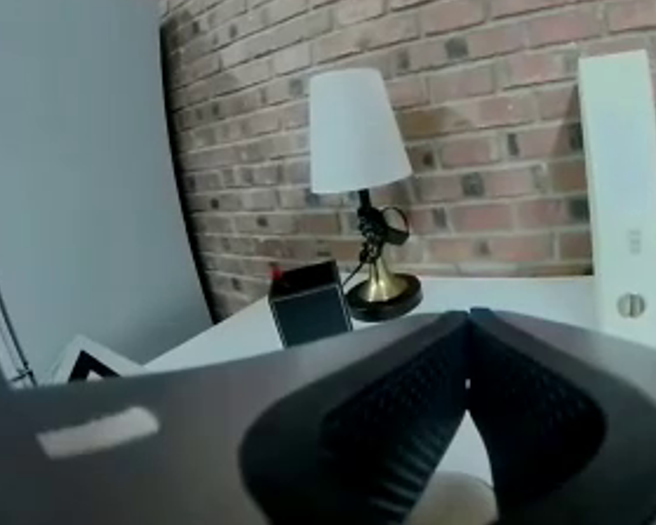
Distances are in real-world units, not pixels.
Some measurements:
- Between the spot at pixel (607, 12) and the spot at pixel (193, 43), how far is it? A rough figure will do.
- ~99 cm
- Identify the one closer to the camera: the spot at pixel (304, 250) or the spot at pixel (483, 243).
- The spot at pixel (483, 243)
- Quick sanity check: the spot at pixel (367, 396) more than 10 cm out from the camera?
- No
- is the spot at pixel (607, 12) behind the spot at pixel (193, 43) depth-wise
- No
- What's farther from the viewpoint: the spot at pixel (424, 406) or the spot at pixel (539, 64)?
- The spot at pixel (539, 64)
